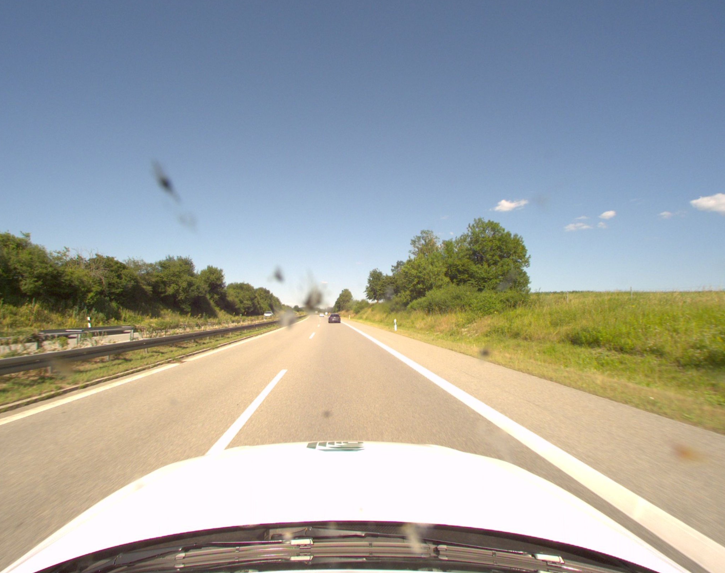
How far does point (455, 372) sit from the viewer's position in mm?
8510

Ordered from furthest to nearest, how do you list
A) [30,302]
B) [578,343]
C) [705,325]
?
[30,302] → [578,343] → [705,325]

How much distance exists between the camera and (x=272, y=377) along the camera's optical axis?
308 inches

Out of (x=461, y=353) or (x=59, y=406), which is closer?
(x=59, y=406)

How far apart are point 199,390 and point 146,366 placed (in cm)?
405

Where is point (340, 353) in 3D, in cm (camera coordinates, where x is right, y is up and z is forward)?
(-86, -246, 1265)

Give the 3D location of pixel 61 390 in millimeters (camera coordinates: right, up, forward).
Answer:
(-5953, -2024, 6182)

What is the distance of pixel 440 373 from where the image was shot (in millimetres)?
8403

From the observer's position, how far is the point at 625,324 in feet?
41.2

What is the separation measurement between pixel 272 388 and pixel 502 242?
199ft

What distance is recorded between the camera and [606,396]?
247 inches

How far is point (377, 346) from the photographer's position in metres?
15.0

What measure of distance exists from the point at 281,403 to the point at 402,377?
317cm

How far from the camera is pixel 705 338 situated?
9.87 meters

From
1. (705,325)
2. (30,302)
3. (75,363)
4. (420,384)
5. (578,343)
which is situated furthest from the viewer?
(30,302)

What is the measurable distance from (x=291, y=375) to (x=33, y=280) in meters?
30.3

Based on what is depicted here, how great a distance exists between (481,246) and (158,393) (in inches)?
2353

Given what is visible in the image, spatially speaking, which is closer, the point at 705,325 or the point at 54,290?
the point at 705,325

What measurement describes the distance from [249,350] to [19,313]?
23.1 metres

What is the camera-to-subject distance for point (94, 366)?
8.13m

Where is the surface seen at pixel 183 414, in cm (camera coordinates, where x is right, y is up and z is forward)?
(-274, -192, 493)

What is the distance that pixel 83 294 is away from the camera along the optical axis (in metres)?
30.7
